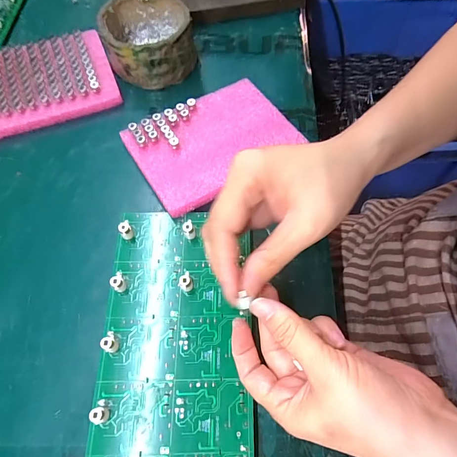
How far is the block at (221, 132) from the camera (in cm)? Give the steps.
Edges: (146, 180), (270, 101)
Actual size ≈ 13.9 cm
Size in pixels = √((270 - 146)² + (180 - 101)²) = 147 px
Focal length ≈ 340 px
Distance from the camera = focal length · actual size / size in pixels = 340 · 13.9 / 147 = 32.1 cm
